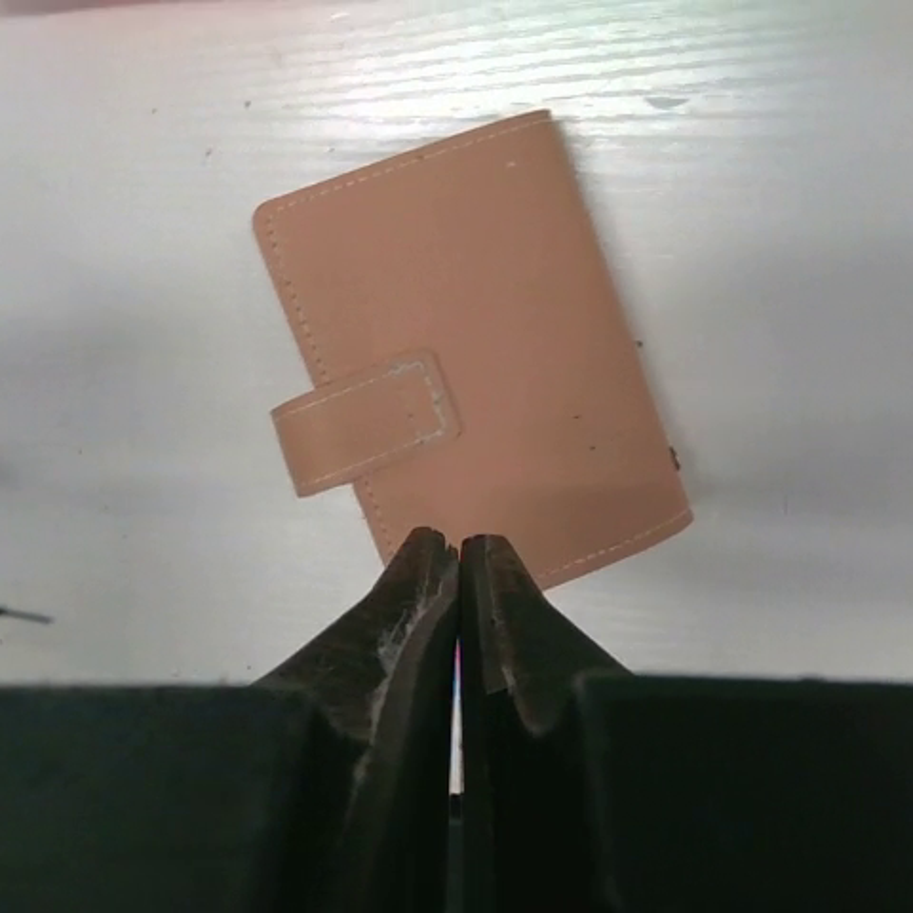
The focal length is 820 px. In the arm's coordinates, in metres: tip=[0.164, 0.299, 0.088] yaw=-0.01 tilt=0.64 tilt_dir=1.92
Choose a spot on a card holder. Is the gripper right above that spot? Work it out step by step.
Card holder: at (476, 413)
Spot straight below the gripper: (508, 483)
Gap right in the image ~ -0.008 m
Gap up in the image ~ 0.016 m
Image right, in the arm's axes = (cos(yaw), sin(yaw)) = (cos(-0.01), sin(-0.01)) = (1.000, -0.010)
Image up, in the arm's axes = (-sin(yaw), cos(yaw)) = (0.010, 1.000)
Move = gap right * image right + gap up * image up = -0.008 * (1.000, -0.010) + 0.016 * (0.010, 1.000) = (-0.008, 0.016) m
Target = tip + move = (0.164, 0.299) + (-0.008, 0.016) = (0.156, 0.315) m
Distance to move = sqrt((-0.008)**2 + 0.016**2) = 0.018 m
Lined up (within 0.02 m)? 0.018 < 0.02, so yes
